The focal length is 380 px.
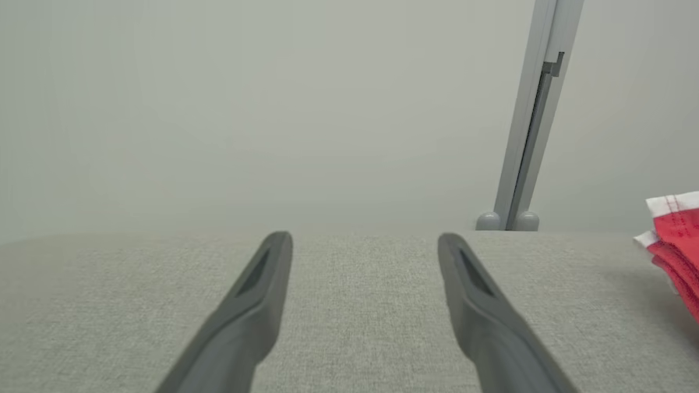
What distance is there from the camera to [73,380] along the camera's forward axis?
210mm

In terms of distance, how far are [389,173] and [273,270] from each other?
55.9cm

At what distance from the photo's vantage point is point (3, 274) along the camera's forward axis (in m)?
0.321

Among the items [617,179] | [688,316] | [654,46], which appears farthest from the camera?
[617,179]

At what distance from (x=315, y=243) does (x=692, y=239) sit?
282 mm

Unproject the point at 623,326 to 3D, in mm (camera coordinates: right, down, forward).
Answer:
(178, 84, 231)

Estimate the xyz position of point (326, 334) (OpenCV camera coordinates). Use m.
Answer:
(-0.014, 0.086, 0.235)

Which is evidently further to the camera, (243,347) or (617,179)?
(617,179)

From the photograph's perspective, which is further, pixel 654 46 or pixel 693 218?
pixel 654 46

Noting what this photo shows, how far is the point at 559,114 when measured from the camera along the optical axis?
1.929 ft

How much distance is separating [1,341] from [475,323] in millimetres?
303

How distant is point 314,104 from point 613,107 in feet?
1.536

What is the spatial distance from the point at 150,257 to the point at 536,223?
23.48 inches

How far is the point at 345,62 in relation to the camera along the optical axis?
0.568 m

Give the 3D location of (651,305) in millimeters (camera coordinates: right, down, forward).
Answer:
(213, 76, 248)

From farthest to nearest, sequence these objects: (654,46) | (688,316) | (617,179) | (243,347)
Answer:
(617,179) → (654,46) → (688,316) → (243,347)

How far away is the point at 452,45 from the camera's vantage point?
0.551m

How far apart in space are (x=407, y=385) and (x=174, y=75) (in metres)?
0.559

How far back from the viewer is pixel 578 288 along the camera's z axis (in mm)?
271

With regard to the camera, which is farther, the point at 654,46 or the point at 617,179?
the point at 617,179

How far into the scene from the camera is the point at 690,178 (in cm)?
62.2

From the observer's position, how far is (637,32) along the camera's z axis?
0.530 meters

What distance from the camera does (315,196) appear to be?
662 millimetres
